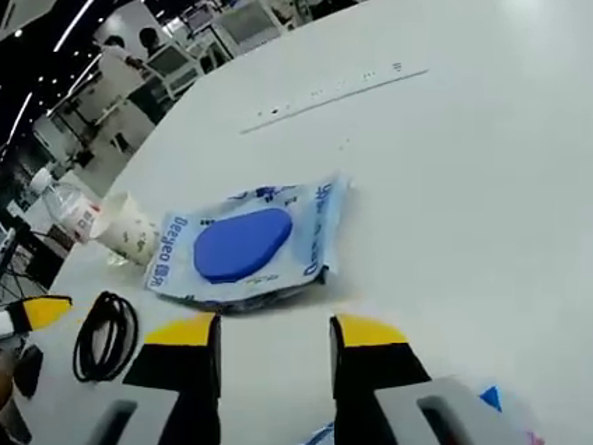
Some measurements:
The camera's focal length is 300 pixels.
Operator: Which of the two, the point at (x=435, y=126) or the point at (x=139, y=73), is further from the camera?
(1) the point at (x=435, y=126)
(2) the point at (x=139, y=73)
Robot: 2
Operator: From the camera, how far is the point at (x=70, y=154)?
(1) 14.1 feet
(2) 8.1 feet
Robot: 1
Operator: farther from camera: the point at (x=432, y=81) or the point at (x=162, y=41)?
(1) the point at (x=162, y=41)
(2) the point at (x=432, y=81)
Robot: 1
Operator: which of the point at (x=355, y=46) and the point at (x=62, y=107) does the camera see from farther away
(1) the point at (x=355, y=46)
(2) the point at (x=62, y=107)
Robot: 2
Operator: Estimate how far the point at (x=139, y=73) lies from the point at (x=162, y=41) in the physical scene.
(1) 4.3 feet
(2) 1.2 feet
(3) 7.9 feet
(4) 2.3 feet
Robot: 4
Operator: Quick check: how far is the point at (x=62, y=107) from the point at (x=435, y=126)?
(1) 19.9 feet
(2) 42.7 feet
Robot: 1
